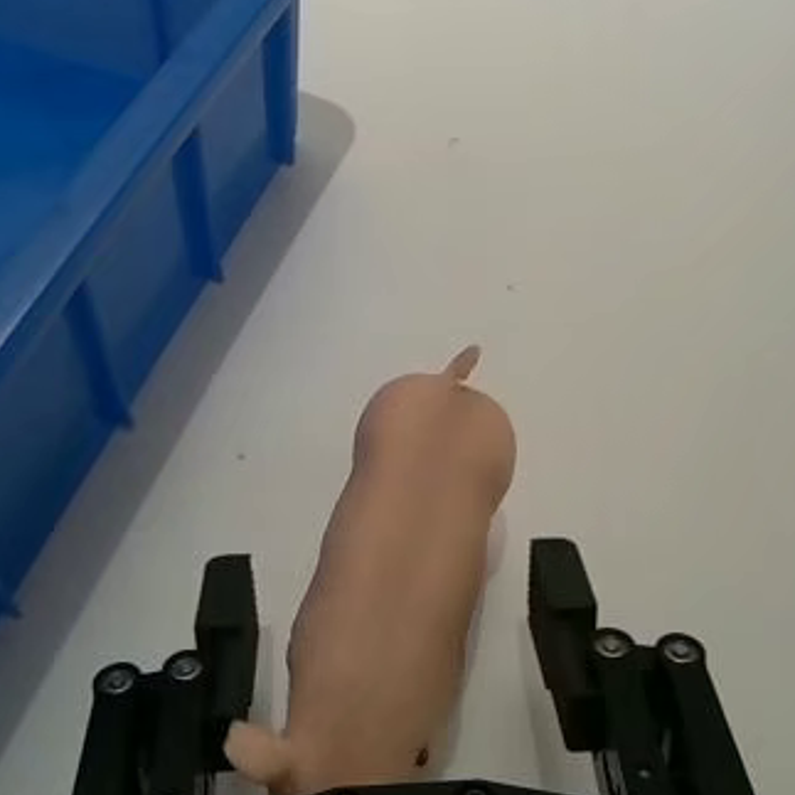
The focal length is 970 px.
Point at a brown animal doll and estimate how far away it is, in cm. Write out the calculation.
Location: (377, 653)
Opposite edges: (320, 551), (470, 614)
Size in the image = sqrt((470 - 320)**2 + (614 - 551)**2) = 163 px
Actual size ~ 2.8 cm
Distance = focal length * actual size / size in the image = 970 * 2.8 / 163 = 16.7 cm
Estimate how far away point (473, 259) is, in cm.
27.3
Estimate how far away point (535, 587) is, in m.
0.17
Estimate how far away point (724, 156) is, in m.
0.30
